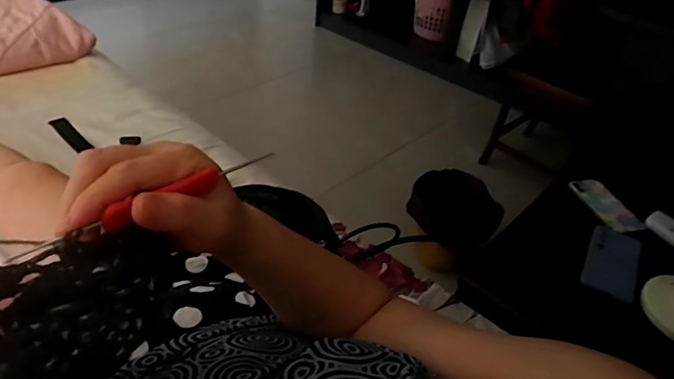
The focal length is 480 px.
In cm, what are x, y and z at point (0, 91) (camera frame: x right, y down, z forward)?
(-68.9, -20.2, 98.5)

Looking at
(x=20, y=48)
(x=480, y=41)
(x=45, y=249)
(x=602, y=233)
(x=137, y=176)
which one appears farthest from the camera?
(x=480, y=41)

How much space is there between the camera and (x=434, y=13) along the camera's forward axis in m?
2.576

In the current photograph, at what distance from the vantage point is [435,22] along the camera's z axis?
2.601 metres

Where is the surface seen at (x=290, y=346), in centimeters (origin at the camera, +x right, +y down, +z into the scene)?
(-3.7, 12.4, 38.0)

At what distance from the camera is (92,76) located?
42.14 inches

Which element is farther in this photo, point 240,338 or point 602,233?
point 602,233

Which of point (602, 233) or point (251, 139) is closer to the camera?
point (602, 233)

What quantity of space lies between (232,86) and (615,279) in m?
1.756

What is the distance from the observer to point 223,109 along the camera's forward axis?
84.57 inches

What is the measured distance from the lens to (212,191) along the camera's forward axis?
273 millimetres

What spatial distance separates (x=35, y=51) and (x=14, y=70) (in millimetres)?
70

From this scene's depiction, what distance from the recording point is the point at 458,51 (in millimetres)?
2549

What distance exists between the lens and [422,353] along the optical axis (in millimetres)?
334

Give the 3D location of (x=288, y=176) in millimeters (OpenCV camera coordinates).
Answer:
(-225, -62, 2217)

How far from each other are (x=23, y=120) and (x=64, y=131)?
0.083 meters

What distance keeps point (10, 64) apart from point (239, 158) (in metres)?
0.565

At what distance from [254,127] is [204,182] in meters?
1.990

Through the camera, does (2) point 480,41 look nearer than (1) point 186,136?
No

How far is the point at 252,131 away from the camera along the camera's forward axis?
221.3 cm

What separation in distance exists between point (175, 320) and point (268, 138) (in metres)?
1.876

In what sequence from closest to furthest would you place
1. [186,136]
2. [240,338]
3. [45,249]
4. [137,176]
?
[45,249]
[137,176]
[240,338]
[186,136]

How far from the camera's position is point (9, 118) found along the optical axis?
0.922 m
